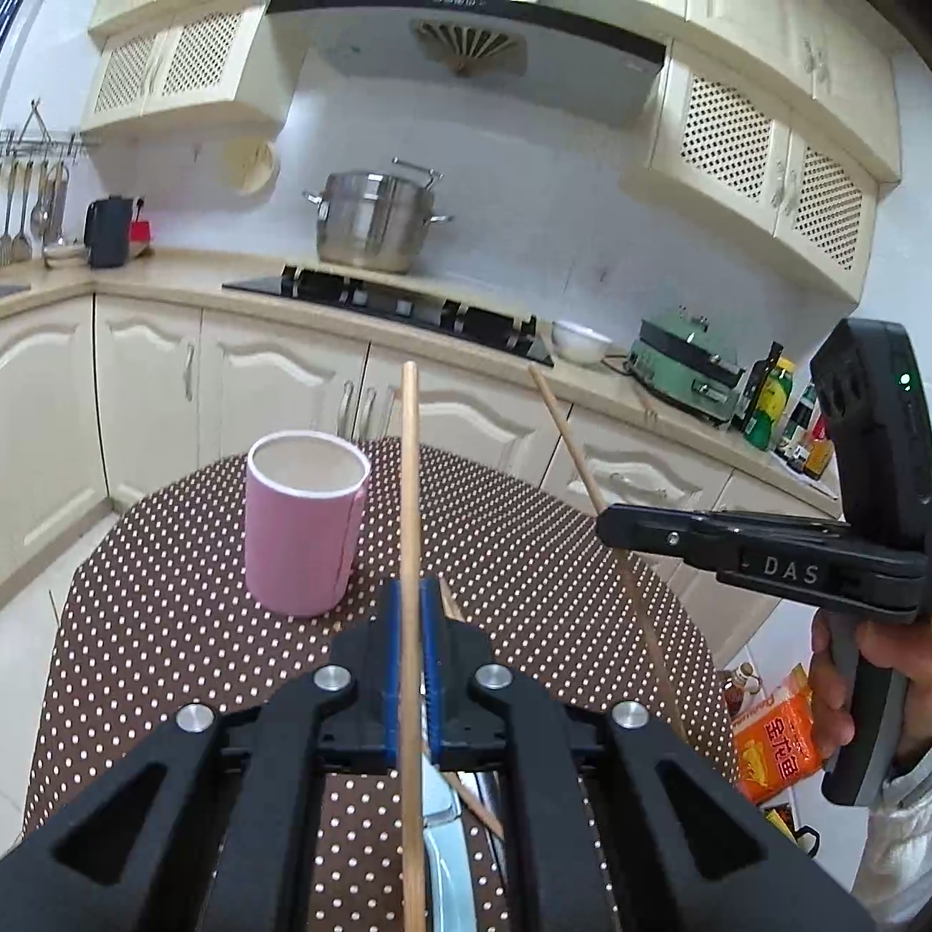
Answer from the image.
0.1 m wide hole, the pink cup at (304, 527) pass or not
Yes
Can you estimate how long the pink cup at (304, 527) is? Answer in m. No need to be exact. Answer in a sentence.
Lengthwise, the pink cup at (304, 527) comes in at around 0.13 m.
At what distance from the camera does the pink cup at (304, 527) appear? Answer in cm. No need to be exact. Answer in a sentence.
From the viewpoint of this photo, the pink cup at (304, 527) is 26 cm away.
